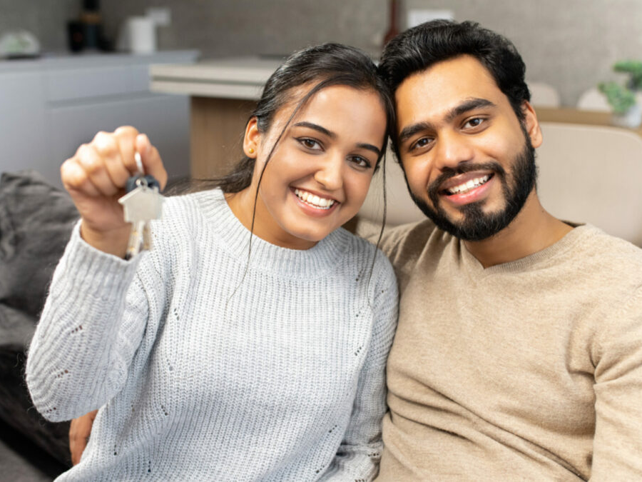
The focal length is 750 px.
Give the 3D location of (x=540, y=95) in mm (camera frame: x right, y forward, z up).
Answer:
(1039, 3562, 689)

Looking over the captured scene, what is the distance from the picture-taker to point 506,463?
41.3 inches

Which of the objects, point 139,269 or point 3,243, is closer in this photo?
point 139,269

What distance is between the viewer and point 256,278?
3.64ft

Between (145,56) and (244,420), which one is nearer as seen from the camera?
(244,420)

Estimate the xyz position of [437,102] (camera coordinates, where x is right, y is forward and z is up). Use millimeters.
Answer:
(172, 1111, 204)

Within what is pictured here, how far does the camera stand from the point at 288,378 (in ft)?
3.54

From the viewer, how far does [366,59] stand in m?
1.10

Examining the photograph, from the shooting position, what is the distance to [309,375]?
1089mm

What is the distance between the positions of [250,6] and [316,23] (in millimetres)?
499

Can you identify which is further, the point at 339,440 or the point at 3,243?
the point at 3,243

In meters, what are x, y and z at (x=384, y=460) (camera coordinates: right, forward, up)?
(0.10, 1.20, -0.35)

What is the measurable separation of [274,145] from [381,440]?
52 cm

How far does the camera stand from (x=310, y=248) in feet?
3.86

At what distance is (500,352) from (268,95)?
1.65 ft

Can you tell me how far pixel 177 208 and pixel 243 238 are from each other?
107mm

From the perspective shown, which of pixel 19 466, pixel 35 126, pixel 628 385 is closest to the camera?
pixel 628 385

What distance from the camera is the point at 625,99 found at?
8.50 ft

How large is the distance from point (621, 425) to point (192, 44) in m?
4.63

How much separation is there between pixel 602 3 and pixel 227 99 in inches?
75.7

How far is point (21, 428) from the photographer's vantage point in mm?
1436

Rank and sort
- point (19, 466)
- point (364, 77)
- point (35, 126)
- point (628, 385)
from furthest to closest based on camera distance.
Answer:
point (35, 126), point (19, 466), point (364, 77), point (628, 385)

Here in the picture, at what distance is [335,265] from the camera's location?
119 centimetres
